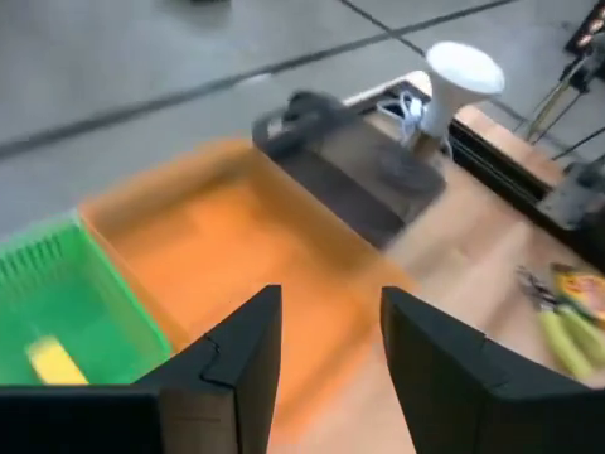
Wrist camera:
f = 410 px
the yellow eraser block at (54, 366) ahead of fingertips along the gripper's pointing direction ... 16 cm
the green tray at (40, 288) camera range ... 36 cm
lateral move to align with the yellow eraser block at (54, 366) ... left by 20 cm
the green tray at (40, 288) left-right relation to gripper ... left
hand-cam up/down offset from the gripper axis to the yellow eraser block at (54, 366) ... down by 15 cm
